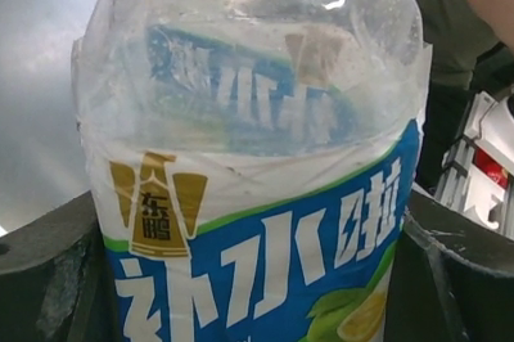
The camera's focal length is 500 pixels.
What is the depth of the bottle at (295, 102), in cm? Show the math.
True span ≈ 6.2 cm
Edge pixels: (76, 102), (422, 102)
Apparent span = 422 − 76 = 346 px
Distance = focal length × true span ÷ apparent span = 500 × 6.2 ÷ 346 = 9.0 cm
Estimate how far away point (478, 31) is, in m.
0.981
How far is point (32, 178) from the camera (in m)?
0.488
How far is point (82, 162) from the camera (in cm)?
52.4
